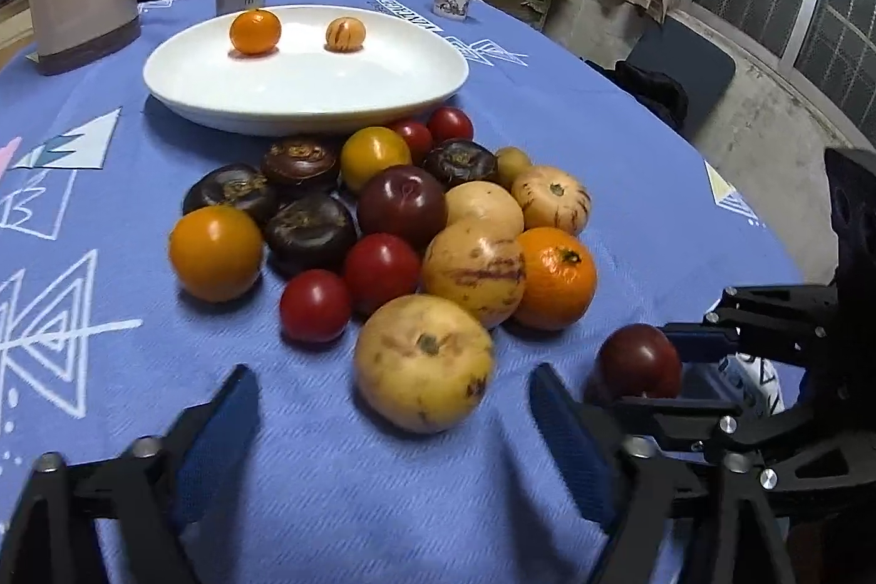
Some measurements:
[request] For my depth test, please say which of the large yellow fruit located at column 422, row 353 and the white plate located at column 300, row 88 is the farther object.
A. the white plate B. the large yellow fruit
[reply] A
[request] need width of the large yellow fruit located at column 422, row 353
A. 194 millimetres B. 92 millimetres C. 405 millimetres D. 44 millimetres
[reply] D
